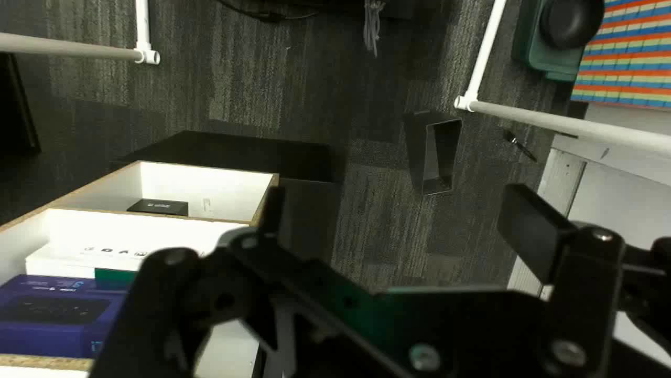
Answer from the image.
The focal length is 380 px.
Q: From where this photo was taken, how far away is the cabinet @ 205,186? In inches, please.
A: Around 31.1in.
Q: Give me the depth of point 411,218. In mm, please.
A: Its depth is about 1292mm.
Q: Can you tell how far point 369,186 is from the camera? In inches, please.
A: Roughly 49.6in.
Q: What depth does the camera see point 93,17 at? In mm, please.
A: About 1076mm from the camera.
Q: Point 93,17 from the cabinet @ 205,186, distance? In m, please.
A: Approximately 0.688m.
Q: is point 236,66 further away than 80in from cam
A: nope
